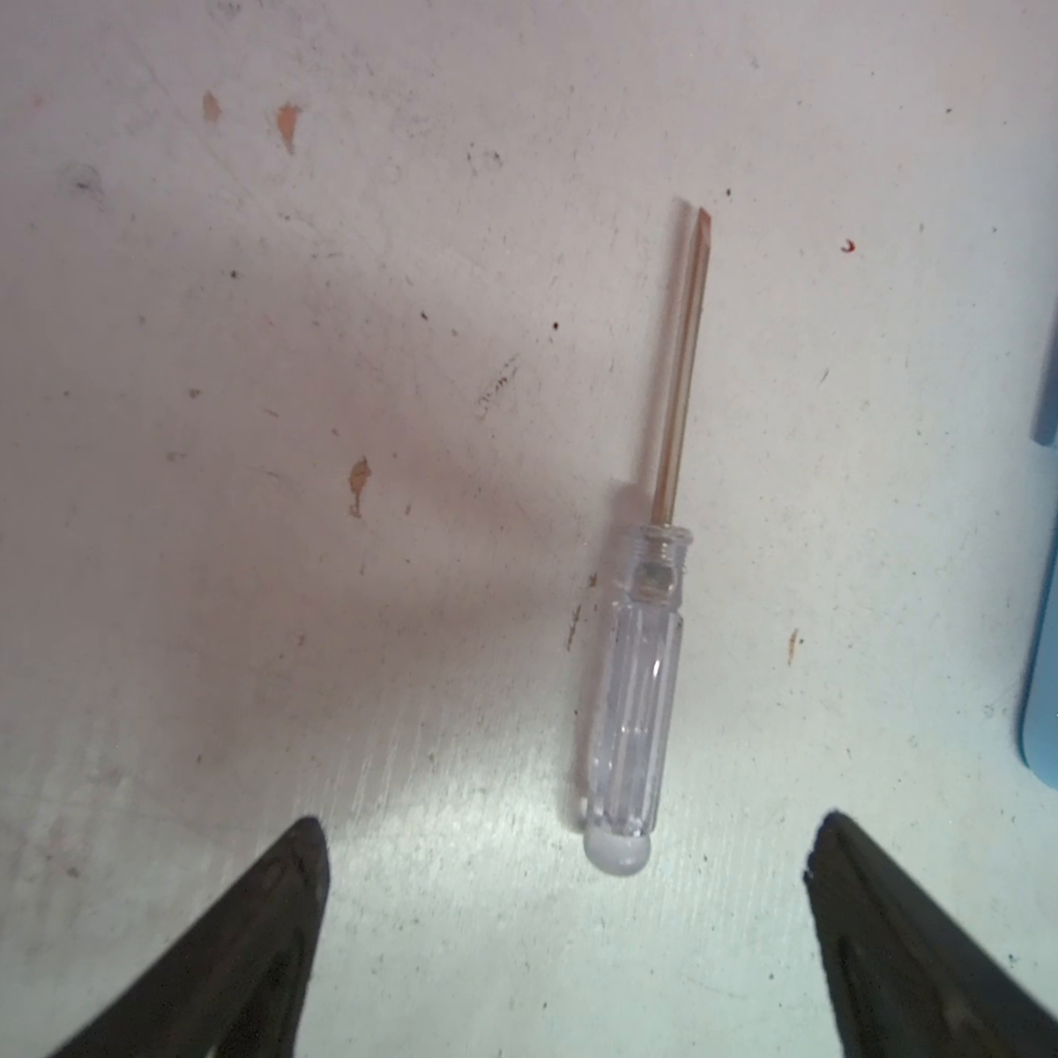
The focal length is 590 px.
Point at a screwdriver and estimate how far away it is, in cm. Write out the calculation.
Location: (632, 718)
Edges: (610, 873), (702, 209)
Size in the image = √((702 − 610)² + (873 − 209)²) = 670 px
Real size ≈ 15.2 cm
Depth = focal length × real size ÷ size in the image = 590 × 15.2 ÷ 670 = 13.4 cm
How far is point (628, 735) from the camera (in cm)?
13.8
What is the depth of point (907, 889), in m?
0.076
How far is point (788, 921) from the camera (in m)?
0.172
